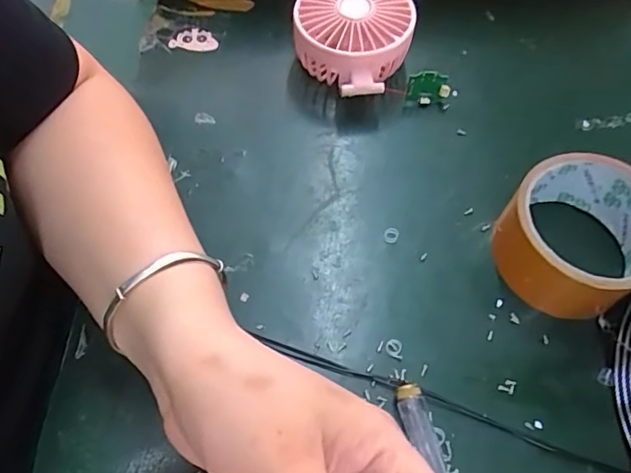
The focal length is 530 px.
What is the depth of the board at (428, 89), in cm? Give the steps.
Edges: (405, 89), (452, 89)
Actual size ≈ 3.5 cm
Apparent size = 452 - 405 = 47 px
Distance from the camera = focal length × actual size / apparent size = 530 × 3.5 / 47 = 39.5 cm
